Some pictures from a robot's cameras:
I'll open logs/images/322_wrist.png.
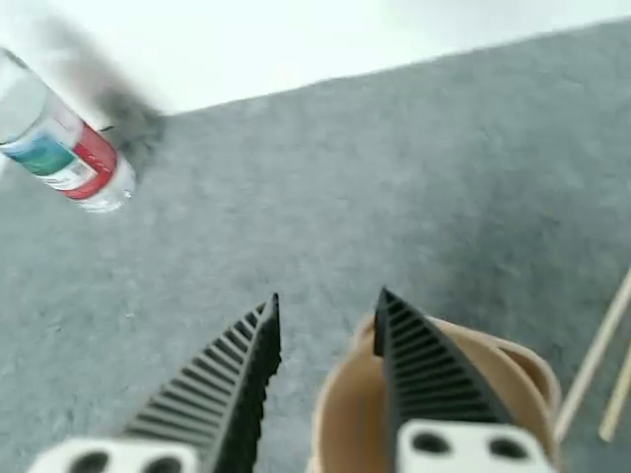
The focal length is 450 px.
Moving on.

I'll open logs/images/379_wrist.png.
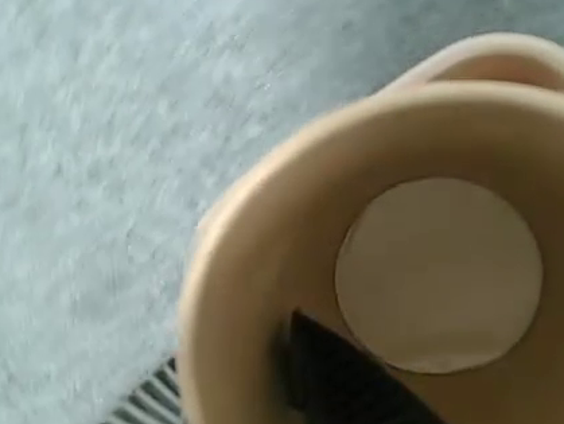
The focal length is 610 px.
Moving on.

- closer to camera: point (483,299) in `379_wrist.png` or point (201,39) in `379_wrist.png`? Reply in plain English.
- The nearer to the camera, of point (483,299) in `379_wrist.png` and point (201,39) in `379_wrist.png`, is point (483,299) in `379_wrist.png`.
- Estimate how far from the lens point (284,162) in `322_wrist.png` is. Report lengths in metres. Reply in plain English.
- The estimated depth of point (284,162) in `322_wrist.png` from the camera is 0.389 meters.
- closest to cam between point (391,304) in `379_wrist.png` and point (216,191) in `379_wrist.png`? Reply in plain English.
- Point (391,304) in `379_wrist.png` and point (216,191) in `379_wrist.png` differ in depth, and the closer of them is point (391,304) in `379_wrist.png`.
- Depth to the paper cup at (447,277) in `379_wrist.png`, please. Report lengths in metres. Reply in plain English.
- The depth at the paper cup at (447,277) in `379_wrist.png` is 0.181 meters.
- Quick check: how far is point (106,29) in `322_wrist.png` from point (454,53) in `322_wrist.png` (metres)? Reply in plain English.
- Point (454,53) in `322_wrist.png` lies at a distance from point (106,29) in `322_wrist.png` of about 0.315 meters.
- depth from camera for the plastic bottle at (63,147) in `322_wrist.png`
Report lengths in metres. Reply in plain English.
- The plastic bottle at (63,147) in `322_wrist.png` has a depth from the camera of 0.395 meters.
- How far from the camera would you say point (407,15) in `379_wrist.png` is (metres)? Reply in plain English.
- In camera coordinates, point (407,15) in `379_wrist.png` has a depth of 0.203 meters.
